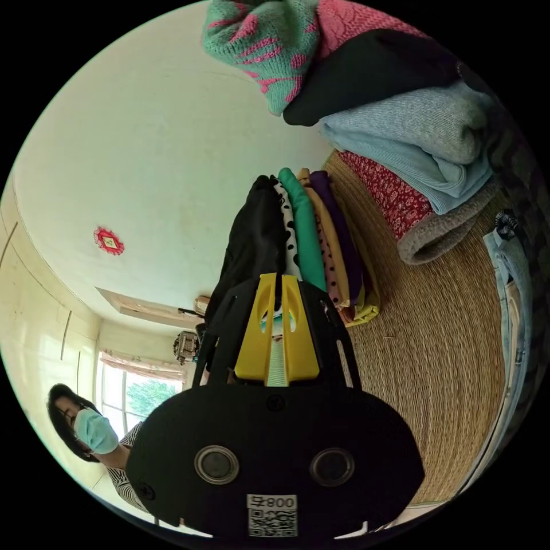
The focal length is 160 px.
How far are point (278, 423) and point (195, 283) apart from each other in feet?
4.815

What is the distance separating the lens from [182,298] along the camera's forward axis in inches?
62.53

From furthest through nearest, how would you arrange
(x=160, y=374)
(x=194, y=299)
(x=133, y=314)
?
(x=160, y=374) > (x=133, y=314) > (x=194, y=299)

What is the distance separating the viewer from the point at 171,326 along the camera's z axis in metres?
2.585

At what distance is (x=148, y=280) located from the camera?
4.065 feet

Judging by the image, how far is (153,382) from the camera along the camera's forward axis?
2584 millimetres

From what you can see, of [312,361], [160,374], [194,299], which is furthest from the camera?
[160,374]

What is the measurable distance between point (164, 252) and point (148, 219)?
0.293 metres

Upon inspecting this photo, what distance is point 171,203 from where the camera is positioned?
66.9 centimetres

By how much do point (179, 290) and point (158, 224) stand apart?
836 millimetres

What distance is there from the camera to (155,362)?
270.0 cm

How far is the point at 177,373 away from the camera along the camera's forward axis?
2.832 m

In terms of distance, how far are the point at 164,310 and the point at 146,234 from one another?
5.692 ft

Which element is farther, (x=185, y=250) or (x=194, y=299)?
(x=194, y=299)

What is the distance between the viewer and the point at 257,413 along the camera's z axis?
0.041 m

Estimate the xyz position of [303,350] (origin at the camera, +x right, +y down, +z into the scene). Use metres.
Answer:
(0.015, 0.032, 0.069)

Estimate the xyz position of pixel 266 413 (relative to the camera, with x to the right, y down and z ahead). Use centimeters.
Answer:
(-0.2, 4.3, 4.1)

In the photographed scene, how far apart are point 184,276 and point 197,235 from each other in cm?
50.1

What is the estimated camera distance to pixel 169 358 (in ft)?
9.601

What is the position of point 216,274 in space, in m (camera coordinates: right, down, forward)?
(-0.447, -0.054, 1.237)

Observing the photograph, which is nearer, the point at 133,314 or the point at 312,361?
the point at 312,361

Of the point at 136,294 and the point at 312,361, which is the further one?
the point at 136,294
